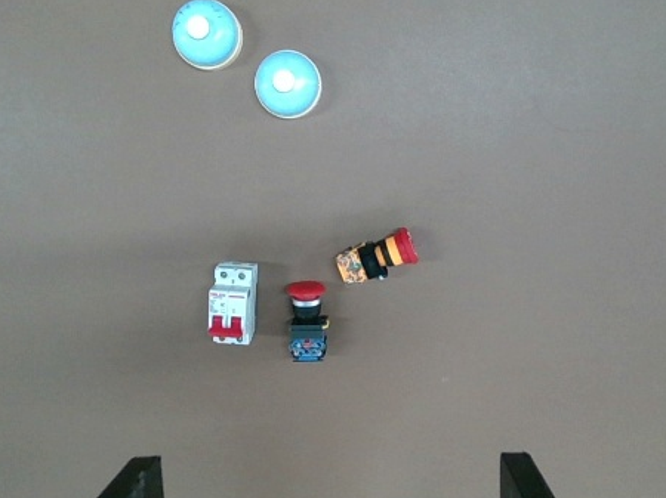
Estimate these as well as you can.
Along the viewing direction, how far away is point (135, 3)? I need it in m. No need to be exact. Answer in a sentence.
The depth is 0.56 meters.
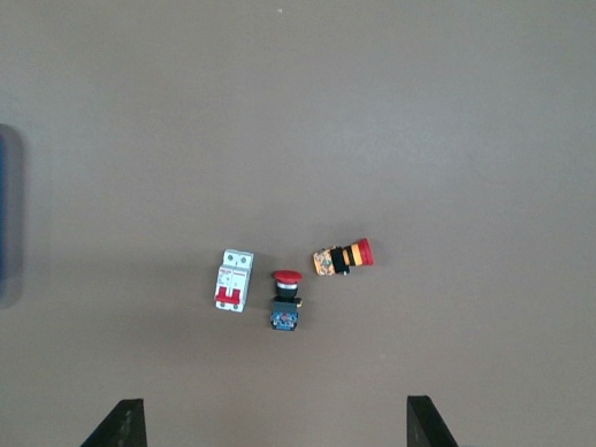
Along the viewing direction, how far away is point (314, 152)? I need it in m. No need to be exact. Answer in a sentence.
The depth is 0.61 meters.
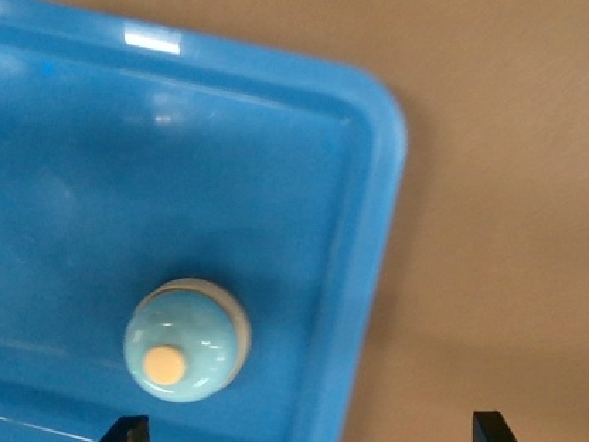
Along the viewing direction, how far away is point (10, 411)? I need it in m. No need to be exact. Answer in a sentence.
The depth is 0.34 meters.
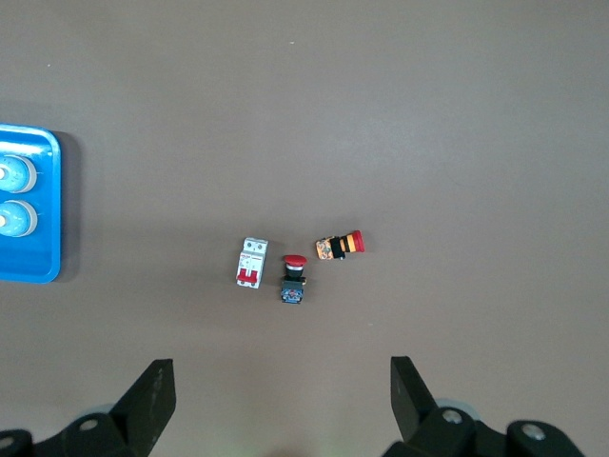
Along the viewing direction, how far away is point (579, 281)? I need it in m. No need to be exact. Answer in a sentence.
The depth is 0.63 meters.
